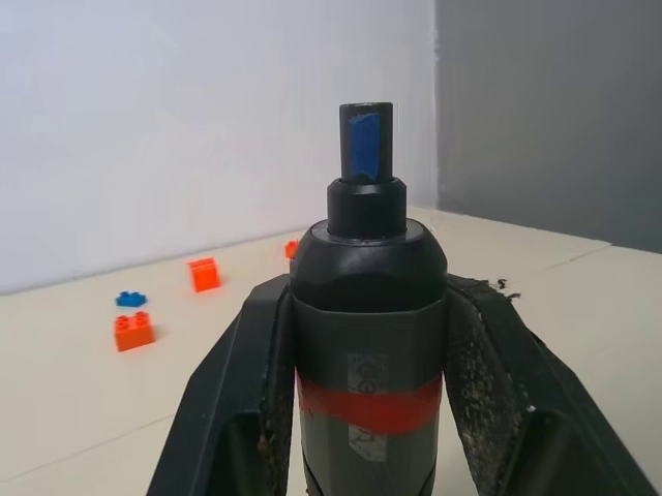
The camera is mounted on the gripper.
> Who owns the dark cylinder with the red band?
I can't tell from the photo.
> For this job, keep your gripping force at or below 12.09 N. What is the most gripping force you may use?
I may use at most 12.09 N of gripping force.
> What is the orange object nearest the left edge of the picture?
It looks like a toy building brick with studs on top.
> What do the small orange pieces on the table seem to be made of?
They seem to be made of plastic.
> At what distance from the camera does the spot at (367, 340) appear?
approximately 77 millimeters
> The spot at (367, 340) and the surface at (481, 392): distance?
approximately 22 millimeters
